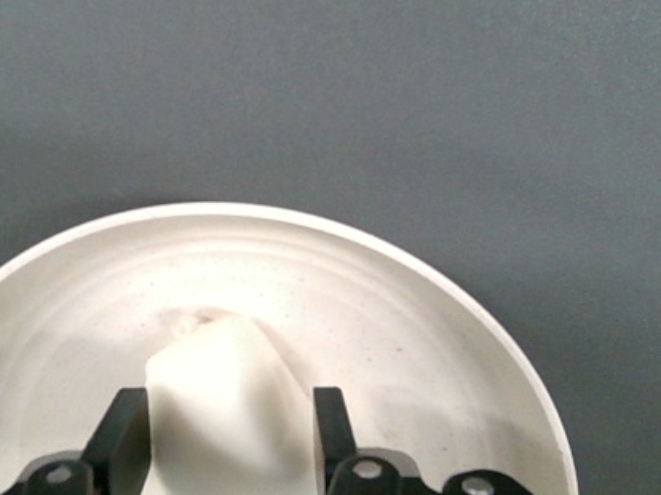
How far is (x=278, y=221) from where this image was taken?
0.16m

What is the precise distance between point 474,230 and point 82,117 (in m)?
0.12

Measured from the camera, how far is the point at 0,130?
0.569 feet

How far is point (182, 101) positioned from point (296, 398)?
90 mm

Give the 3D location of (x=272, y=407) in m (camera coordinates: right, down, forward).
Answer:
(-0.015, 0.041, 0.159)

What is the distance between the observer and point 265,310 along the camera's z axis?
185 mm

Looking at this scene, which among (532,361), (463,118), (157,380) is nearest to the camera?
(157,380)

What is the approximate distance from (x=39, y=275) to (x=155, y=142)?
5.0cm

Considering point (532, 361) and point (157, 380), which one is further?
point (532, 361)

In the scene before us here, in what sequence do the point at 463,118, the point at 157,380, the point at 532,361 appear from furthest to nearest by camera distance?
1. the point at 532,361
2. the point at 463,118
3. the point at 157,380

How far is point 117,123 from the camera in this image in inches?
6.85

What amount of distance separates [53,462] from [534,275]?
0.14 metres

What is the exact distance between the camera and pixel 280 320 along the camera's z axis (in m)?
0.19

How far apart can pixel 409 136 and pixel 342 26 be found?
3.6 cm

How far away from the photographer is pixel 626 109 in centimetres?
17.8

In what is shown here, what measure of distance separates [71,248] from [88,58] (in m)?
0.06

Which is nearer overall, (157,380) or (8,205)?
(157,380)

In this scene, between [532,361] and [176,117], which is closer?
[176,117]

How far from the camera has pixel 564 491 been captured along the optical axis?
0.18m

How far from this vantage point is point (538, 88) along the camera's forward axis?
175mm

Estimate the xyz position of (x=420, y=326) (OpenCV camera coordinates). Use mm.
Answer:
(26, 23, 185)

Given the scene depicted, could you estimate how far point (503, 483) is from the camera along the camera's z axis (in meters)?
0.12

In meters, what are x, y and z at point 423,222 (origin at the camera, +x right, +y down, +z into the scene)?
(0.027, -0.007, 0.185)
